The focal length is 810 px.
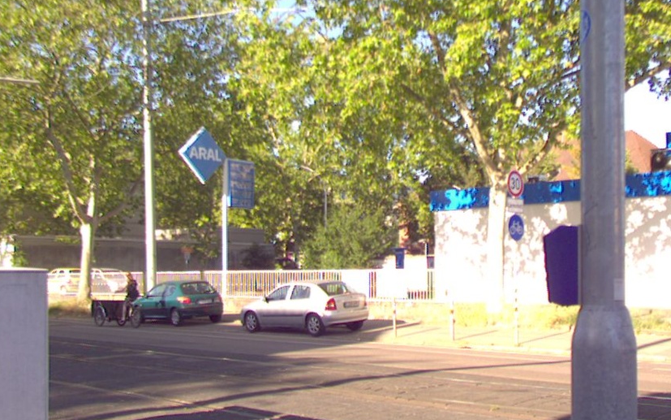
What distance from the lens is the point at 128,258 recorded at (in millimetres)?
51230

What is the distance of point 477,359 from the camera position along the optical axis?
14.3 m

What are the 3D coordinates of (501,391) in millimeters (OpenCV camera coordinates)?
(1973, 2077, 9356)

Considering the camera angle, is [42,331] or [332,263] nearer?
[42,331]

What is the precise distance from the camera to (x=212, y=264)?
2194 inches

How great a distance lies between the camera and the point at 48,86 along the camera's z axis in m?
32.1

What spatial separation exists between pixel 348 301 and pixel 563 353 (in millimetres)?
6771

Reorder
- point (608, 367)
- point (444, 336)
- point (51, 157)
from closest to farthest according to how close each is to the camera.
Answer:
point (608, 367), point (444, 336), point (51, 157)

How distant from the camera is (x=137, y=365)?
41.7ft

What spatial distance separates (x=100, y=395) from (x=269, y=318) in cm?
1277

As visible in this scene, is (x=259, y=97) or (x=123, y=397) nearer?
(x=123, y=397)

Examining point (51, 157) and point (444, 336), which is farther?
point (51, 157)

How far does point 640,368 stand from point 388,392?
5.54 m

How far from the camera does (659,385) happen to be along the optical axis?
385 inches

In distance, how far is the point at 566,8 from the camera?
6.06 ft

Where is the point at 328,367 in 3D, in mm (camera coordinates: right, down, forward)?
(-88, 2303, 12073)

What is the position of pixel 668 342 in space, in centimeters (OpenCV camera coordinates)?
(708, 272, 1662)

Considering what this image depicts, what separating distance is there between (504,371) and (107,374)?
18.7ft

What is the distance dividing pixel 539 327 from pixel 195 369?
1046cm

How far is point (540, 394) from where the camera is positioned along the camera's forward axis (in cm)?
905

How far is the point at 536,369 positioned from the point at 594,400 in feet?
13.1

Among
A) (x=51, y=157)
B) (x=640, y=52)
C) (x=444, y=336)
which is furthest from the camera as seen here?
(x=51, y=157)

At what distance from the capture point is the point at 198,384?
10179 millimetres
